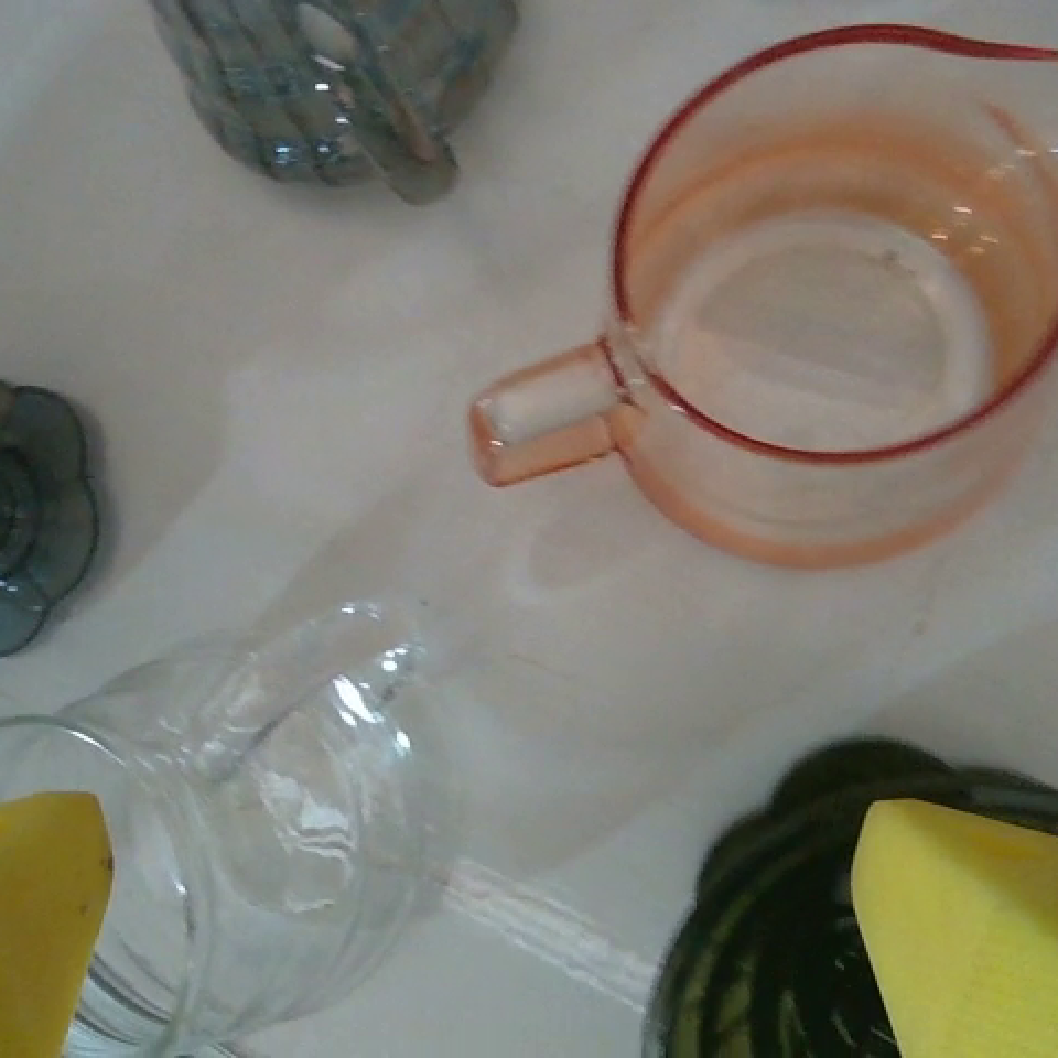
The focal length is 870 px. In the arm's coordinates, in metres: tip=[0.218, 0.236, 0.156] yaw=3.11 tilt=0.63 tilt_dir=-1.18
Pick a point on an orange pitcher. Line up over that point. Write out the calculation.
Orange pitcher: at (849, 311)
Going straight down, the gripper lands at: (634, 709)
Error right in the image: about 0.057 m
Error up in the image: about 0.103 m
Image right, in the arm's axes = (cos(yaw), sin(yaw)) = (cos(3.11), sin(3.11)) = (-1.000, 0.032)
Image up, in the arm's axes = (-sin(yaw), cos(yaw)) = (-0.032, -1.000)
Move = error right * image right + error up * image up = 0.057 * (-1.000, 0.032) + 0.103 * (-0.032, -1.000) = (-0.060, -0.101) m
Goal = tip + move = (0.218, 0.236) + (-0.060, -0.101) = (0.158, 0.135) m
Length of the move = sqrt((-0.060)^2 + (-0.101)^2) = 0.117 m
Lined up before the move (within 0.02 m)? 0.117 >= 0.02, so no
